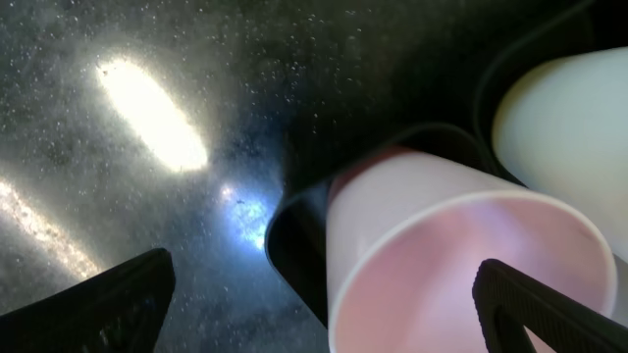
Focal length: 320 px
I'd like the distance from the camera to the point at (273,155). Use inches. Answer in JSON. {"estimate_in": 6.0}
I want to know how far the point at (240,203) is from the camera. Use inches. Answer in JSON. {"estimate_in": 6.2}
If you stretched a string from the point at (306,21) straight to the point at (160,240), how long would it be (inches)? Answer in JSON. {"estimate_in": 5.0}
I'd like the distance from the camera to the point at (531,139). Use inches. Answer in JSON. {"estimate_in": 4.9}
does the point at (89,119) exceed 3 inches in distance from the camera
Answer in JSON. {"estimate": true}
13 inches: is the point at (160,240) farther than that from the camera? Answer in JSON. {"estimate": false}
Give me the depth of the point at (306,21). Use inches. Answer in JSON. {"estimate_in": 5.4}
